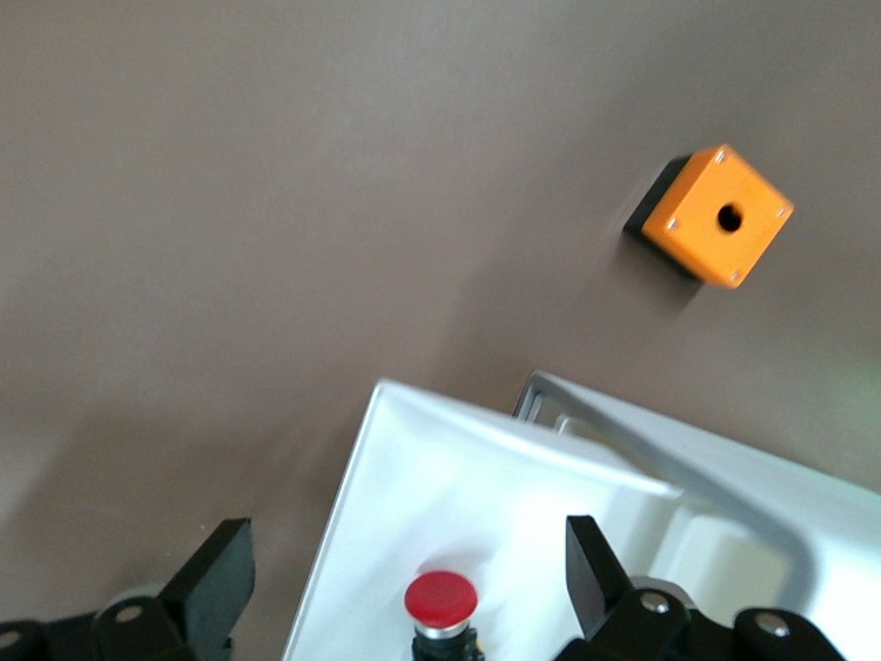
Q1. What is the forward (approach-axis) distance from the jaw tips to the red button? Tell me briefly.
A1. 9.5 centimetres more.

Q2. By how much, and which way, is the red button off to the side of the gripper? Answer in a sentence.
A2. It's 1.1 centimetres right.

